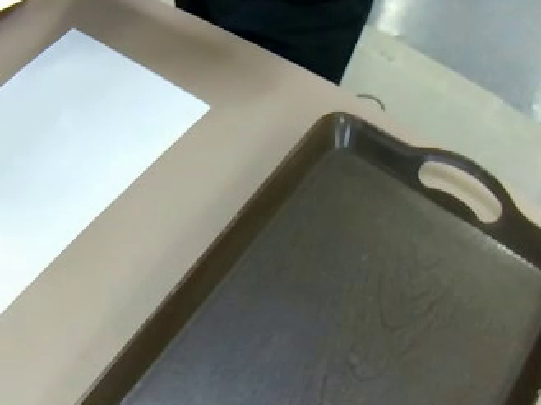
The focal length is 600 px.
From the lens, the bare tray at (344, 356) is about 41.9 centimetres away.
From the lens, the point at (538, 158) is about 152.9 centimetres away.
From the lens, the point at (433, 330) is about 43.6 centimetres away.
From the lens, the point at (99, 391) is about 38.9 centimetres away.
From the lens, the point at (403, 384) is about 41.1 centimetres away.
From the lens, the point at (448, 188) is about 49.6 centimetres away.
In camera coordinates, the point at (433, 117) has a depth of 162.0 centimetres.
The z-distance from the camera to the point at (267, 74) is 55.3 centimetres.
